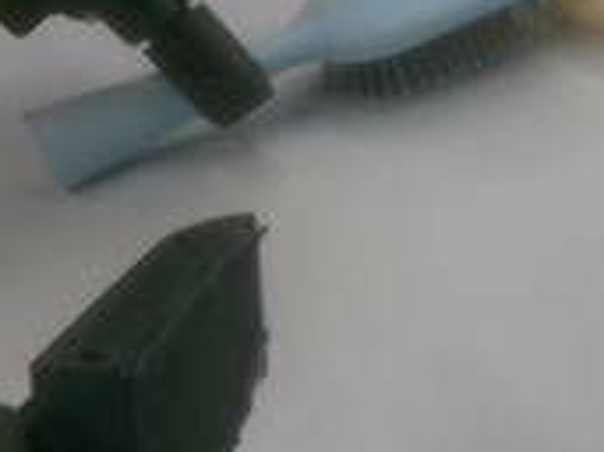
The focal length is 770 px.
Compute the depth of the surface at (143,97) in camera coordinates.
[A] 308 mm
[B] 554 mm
[A] 308 mm
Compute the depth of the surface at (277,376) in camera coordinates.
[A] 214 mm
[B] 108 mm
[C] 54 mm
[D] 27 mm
[A] 214 mm
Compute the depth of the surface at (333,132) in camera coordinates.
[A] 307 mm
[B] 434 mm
[A] 307 mm
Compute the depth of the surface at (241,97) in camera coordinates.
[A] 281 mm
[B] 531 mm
[A] 281 mm
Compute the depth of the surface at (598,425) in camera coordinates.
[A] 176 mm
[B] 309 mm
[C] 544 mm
[A] 176 mm
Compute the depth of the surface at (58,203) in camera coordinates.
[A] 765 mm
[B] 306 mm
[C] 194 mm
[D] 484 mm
[B] 306 mm
